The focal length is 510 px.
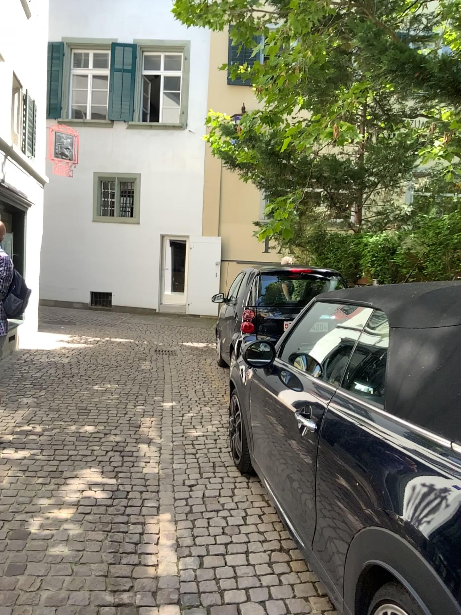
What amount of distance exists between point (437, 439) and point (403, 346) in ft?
1.33

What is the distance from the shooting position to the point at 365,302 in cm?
206

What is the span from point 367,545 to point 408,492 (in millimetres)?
273

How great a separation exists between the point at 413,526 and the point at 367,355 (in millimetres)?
663

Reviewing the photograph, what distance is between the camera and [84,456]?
150 inches

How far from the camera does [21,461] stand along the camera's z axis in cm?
366

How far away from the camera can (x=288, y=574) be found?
2.44m

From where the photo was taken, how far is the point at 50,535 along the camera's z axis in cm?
270

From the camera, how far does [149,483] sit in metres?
3.44

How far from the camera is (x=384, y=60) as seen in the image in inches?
169

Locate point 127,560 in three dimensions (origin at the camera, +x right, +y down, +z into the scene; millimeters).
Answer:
(-515, 1255, 2527)

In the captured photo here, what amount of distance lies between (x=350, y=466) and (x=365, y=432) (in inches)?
4.8

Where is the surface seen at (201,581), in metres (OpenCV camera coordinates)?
(-0.14, 1.28, 2.38)

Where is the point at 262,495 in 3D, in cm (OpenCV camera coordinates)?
(19, 122, 330)

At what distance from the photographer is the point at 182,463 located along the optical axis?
12.4ft

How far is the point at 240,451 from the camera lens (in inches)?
152

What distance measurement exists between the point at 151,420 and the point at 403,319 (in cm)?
339
